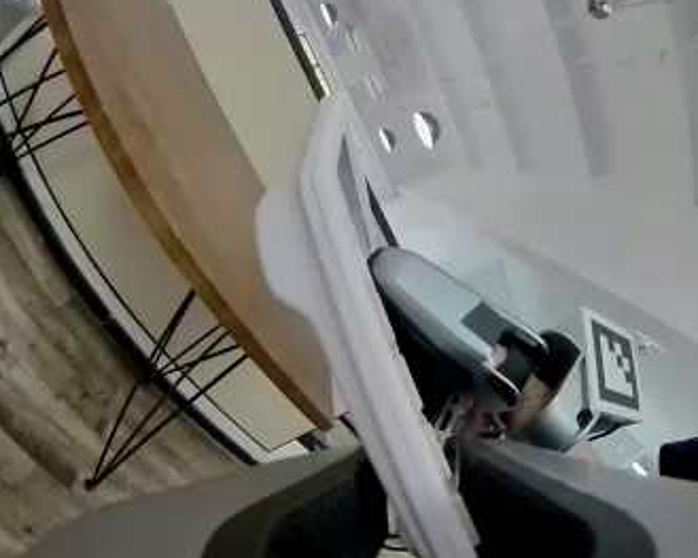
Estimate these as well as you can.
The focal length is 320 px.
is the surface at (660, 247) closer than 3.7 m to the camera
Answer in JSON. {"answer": true}
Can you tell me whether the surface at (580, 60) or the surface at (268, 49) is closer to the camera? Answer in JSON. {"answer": "surface at (268, 49)"}
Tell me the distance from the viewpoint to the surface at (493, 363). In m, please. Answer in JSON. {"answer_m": 0.15}
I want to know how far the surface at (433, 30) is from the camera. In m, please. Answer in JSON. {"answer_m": 4.02}
